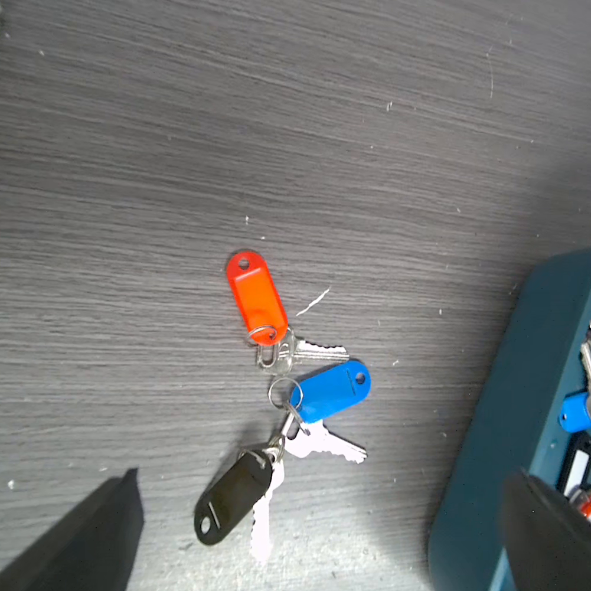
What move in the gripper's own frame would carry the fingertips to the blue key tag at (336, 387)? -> 0.6 inches to the right, 2.5 inches down, 4.3 inches forward
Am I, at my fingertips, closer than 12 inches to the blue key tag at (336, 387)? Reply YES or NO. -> YES
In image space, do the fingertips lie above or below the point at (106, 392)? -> below
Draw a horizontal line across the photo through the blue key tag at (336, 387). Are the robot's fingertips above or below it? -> below
